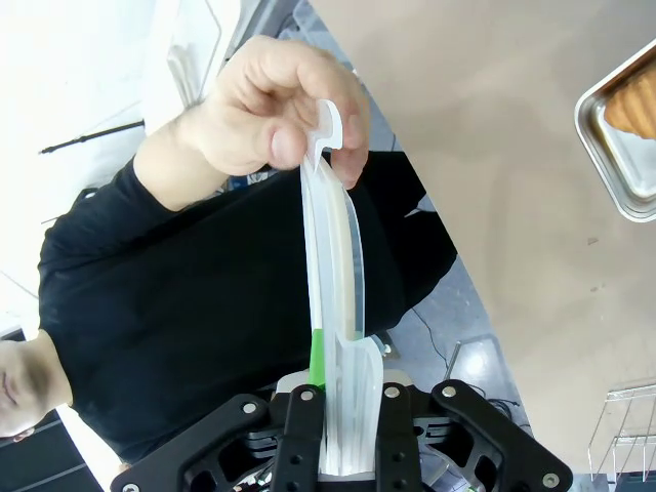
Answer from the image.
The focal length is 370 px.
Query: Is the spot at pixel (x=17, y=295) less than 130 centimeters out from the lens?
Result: no
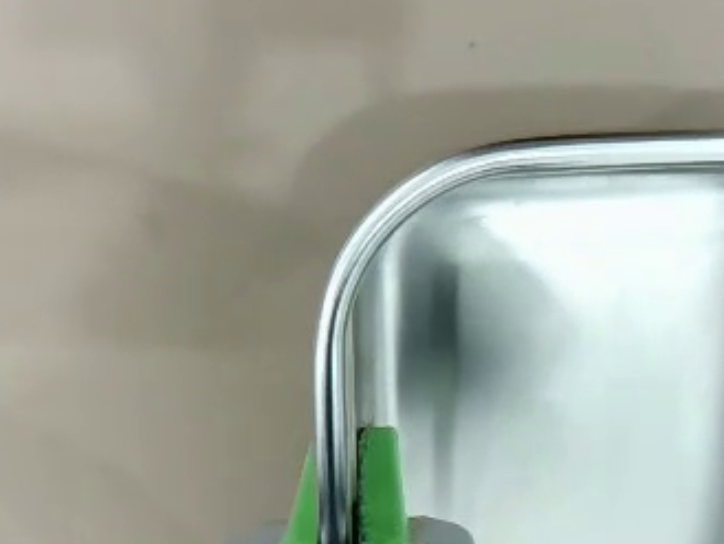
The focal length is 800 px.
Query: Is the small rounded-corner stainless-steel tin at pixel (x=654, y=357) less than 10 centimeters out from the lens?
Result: no
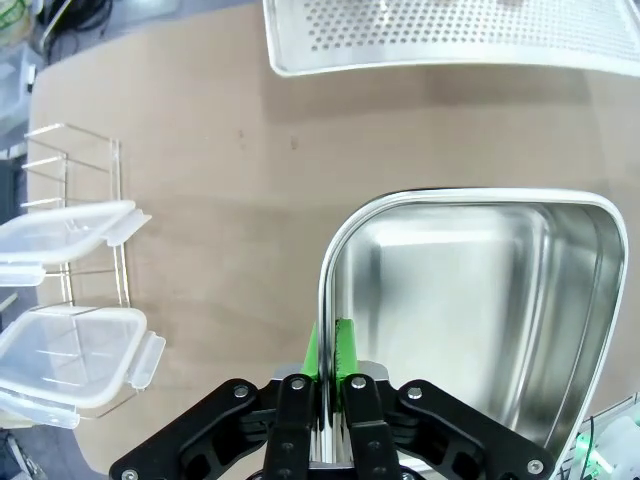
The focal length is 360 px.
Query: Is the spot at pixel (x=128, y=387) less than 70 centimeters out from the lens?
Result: yes
